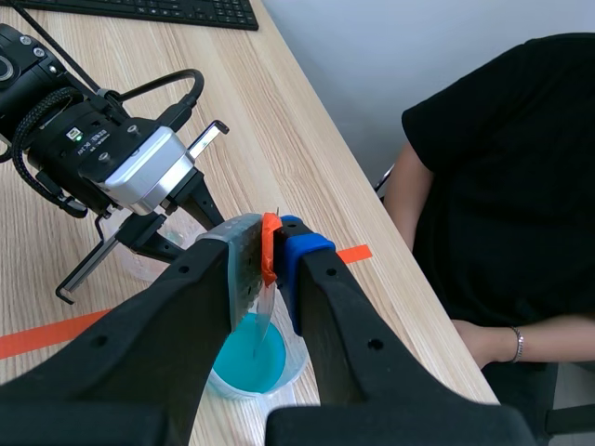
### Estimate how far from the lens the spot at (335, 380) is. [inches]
About 2.8in.

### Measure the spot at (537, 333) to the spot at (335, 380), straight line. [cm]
About 70.2cm, straight-line.

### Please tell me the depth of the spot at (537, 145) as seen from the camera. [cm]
About 52.7cm.

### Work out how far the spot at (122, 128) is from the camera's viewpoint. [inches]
Its depth is about 8.0in.

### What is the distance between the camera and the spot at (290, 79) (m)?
Close to 0.657m.

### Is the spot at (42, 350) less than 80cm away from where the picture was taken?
Yep.

